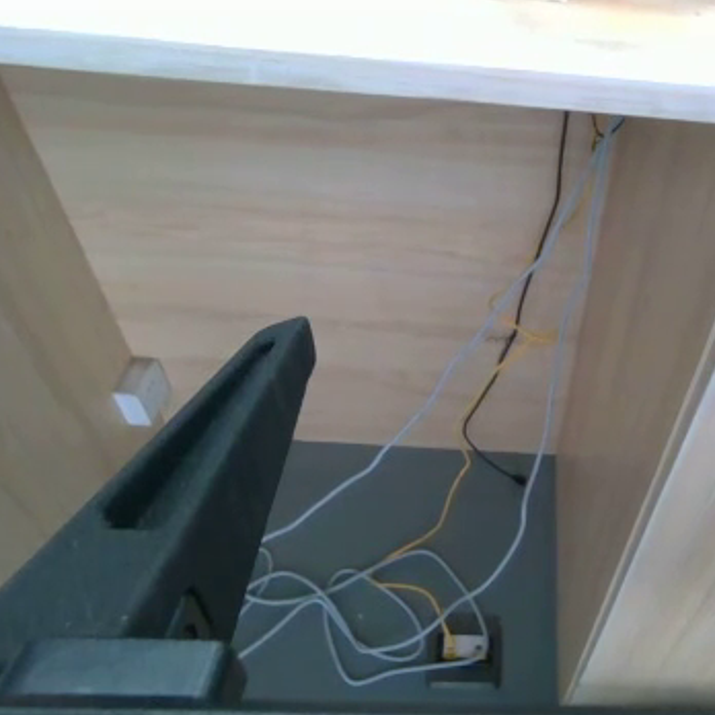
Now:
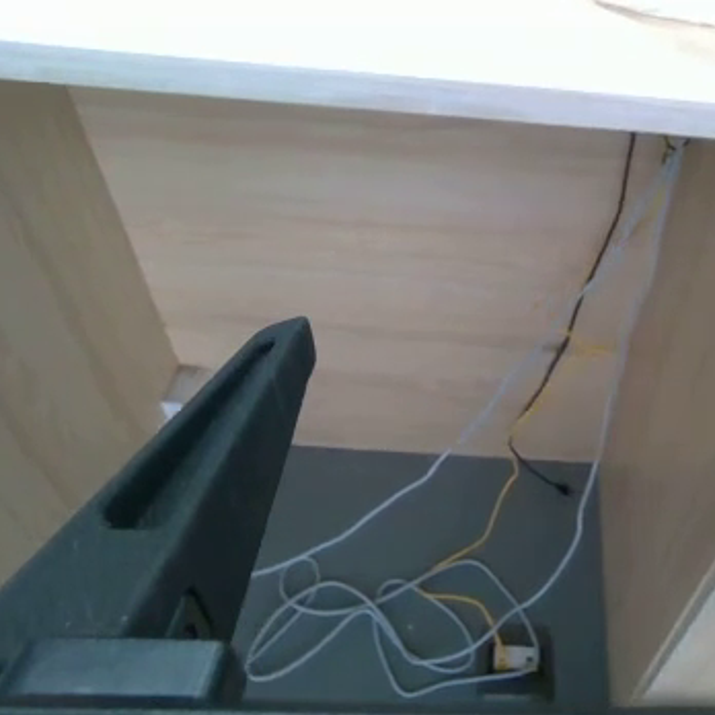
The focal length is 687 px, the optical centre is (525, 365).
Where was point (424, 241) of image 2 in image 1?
[366, 230]
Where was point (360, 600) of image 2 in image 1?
[311, 590]
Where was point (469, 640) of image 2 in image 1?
[418, 628]
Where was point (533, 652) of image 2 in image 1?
[482, 640]
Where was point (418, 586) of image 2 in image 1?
[369, 576]
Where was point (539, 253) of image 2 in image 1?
[481, 243]
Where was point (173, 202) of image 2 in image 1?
[114, 191]
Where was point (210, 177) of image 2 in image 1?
[150, 166]
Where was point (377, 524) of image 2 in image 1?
[331, 515]
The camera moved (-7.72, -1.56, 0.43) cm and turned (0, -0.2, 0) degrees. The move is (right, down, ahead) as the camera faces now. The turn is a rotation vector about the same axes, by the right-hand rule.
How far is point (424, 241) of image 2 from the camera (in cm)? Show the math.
Match in image 1: (366, 230)
Lens distortion: small
With the camera's turn undone = (366, 230) rotated by (0, 0.2, 0) degrees = (369, 230)
Parallax in x = 369 - 424 = -55 px
Pixels from centre = 369 - 525 = -156 px
Depth = (focal length × move right - pixels from centre × move ahead) / parallax = (687 × (-7.72) - (-156) × 0.43) / (-55) = (-5303.64 - (-67.08)) / (-55) = -5236.56 / (-55) = 95.2 cm
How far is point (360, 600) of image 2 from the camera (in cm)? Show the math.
Match in image 1: (311, 590)
Lens distortion: small
With the camera's turn undone = (311, 590) rotated by (0, 0.2, 0) degrees = (314, 590)
Parallax in x = 314 - 360 = -46 px
Pixels from centre = 314 - 525 = -211 px
Depth = (focal length × move right - pixels from centre × move ahead) / parallax = (687 × (-7.72) - (-211) × 0.43) / (-46) = (-5303.64 - (-90.73)) / (-46) = -5212.91 / (-46) = 113.3 cm
